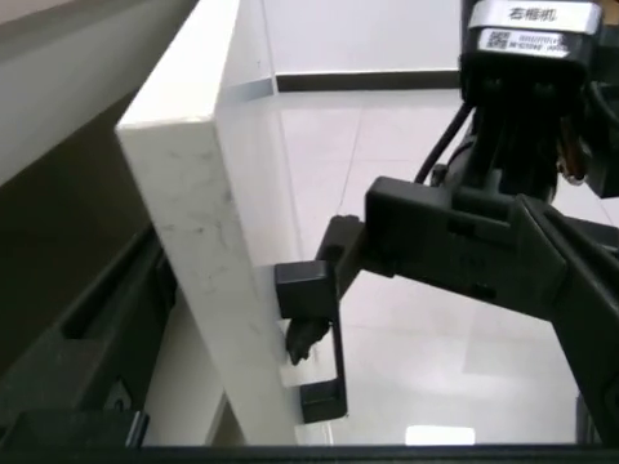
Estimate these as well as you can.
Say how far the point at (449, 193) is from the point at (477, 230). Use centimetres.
The distance is about 2.0 centimetres.
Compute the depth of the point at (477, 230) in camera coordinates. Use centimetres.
Approximately 17.5 centimetres.
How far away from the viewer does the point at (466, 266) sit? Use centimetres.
18.7 centimetres from the camera.
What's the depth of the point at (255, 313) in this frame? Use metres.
It's 0.100 metres away.
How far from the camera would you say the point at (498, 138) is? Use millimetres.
It's roughly 185 millimetres from the lens.
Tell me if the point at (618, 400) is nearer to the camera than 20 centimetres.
yes
